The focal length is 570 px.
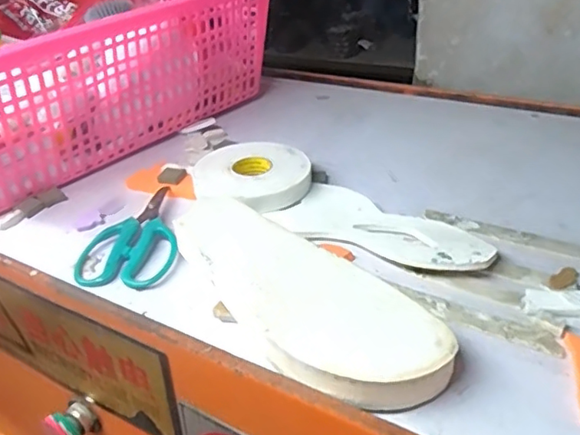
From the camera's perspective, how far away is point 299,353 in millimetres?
361

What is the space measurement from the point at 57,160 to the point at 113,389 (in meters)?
0.26

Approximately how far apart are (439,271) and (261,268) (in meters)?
0.14

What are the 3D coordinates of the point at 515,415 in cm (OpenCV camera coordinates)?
(13.3, 11.6, 35.7)

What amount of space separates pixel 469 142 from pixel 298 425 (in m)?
0.42

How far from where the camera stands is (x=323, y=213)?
0.54m

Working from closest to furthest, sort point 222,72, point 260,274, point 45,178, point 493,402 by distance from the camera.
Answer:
point 493,402 < point 260,274 < point 45,178 < point 222,72

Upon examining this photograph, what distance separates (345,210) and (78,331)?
0.26 meters

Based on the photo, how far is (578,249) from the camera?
48.7 centimetres

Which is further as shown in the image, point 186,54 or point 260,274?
point 186,54

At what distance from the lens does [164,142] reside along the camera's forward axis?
2.324 feet

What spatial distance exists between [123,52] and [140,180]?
0.14 metres

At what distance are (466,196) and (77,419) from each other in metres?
0.42

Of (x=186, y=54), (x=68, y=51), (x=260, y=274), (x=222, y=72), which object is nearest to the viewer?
(x=260, y=274)

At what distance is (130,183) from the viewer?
0.62 metres

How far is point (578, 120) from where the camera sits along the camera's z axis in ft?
2.32

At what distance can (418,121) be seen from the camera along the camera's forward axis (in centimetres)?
72.0

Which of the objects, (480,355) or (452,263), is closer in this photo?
(480,355)

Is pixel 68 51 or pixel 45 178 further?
pixel 45 178

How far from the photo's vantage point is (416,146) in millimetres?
657

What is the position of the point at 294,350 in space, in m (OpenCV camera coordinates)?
(0.002, 0.082, 0.363)

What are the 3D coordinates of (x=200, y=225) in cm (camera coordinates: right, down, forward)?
(-7.8, 0.6, 48.6)

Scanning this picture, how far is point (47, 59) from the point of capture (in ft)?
1.74
